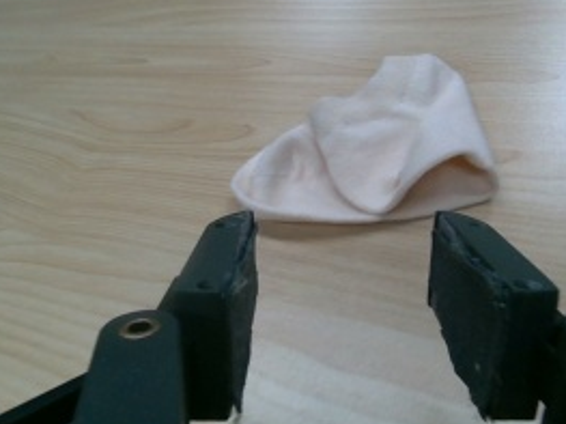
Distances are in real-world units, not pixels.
From pixel [37, 108] to pixel [274, 108] it is 7.1 in.
The 3D distance between pixel [435, 35] and pixel [321, 117] comes to 4.5 in.
Between pixel [440, 349] and pixel [37, 108], the one lying at greater depth is pixel [37, 108].
The z-distance from the camera to pixel [315, 315] is 6.8 in.
The camera is separated from pixel [435, 35] by 10.8 in.
Seen from the camera, of pixel [274, 108] and pixel [321, 117] the further one is pixel [274, 108].
The segment joining pixel [315, 315] and pixel [453, 420] has a length of 2.3 in.
